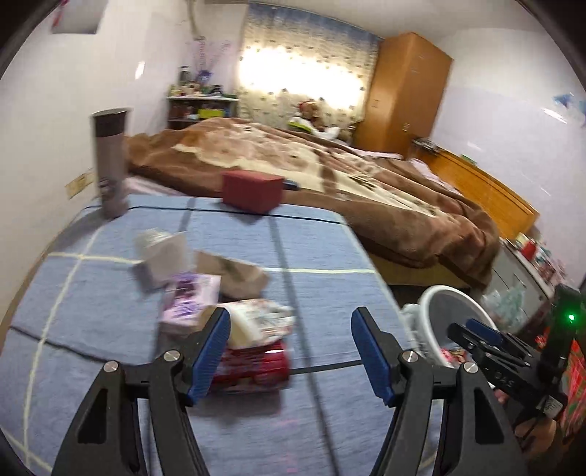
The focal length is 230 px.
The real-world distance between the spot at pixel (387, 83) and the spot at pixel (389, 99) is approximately 23 centimeters.
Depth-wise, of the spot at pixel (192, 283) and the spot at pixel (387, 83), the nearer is the spot at pixel (192, 283).
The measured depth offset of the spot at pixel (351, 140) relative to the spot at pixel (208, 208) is 199 centimeters.
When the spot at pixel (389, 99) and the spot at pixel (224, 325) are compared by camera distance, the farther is the spot at pixel (389, 99).
